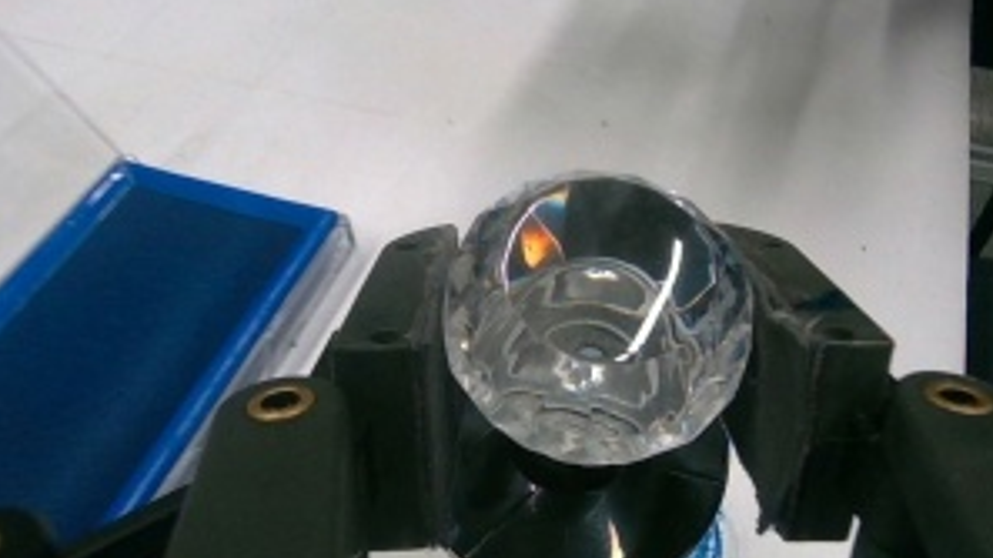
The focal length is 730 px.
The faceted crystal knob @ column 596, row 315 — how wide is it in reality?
3.2 cm
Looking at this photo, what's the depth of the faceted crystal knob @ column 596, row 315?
7.6 cm
